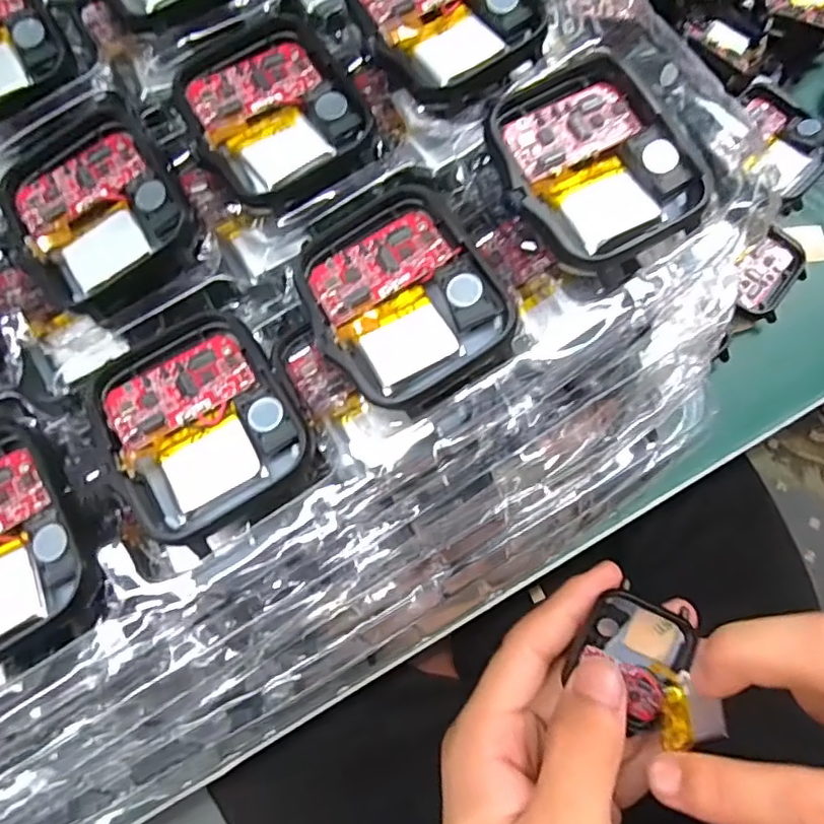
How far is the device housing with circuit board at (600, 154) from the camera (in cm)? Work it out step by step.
Edges: (506, 93), (641, 267)
True size ~ 4.7 cm
Size in pixels = sqrt((641 - 506)**2 + (267 - 93)**2) = 220 px
Focal length ~ 590 px
Depth = focal length * true size / size in pixels = 590 * 4.7 / 220 = 12.6 cm
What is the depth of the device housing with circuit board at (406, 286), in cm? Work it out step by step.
Edges: (340, 216), (457, 390)
True size ~ 4.5 cm
Size in pixels = sqrt((457 - 340)**2 + (390 - 216)**2) = 210 px
Depth = focal length * true size / size in pixels = 590 * 4.5 / 210 = 12.6 cm
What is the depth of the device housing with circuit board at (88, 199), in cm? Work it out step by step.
Edges: (45, 142), (148, 294)
True size ~ 4.2 cm
Size in pixels = sqrt((148 - 45)**2 + (294 - 142)**2) = 184 px
Depth = focal length * true size / size in pixels = 590 * 4.2 / 184 = 13.5 cm
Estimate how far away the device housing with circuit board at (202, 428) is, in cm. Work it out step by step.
Edges: (140, 346), (246, 517)
True size ~ 4.2 cm
Size in pixels = sqrt((246 - 140)**2 + (517 - 346)**2) = 201 px
Depth = focal length * true size / size in pixels = 590 * 4.2 / 201 = 12.3 cm
